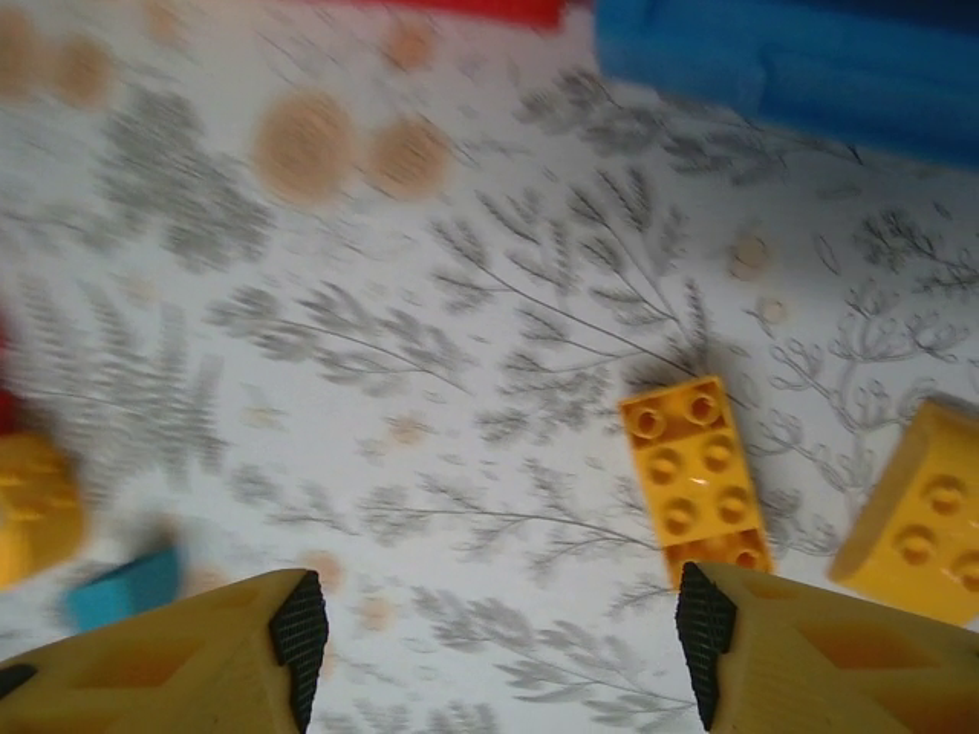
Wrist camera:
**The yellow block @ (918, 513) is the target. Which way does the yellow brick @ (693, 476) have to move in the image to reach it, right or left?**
Right

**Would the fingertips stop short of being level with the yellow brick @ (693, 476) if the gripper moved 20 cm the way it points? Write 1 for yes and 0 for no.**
0

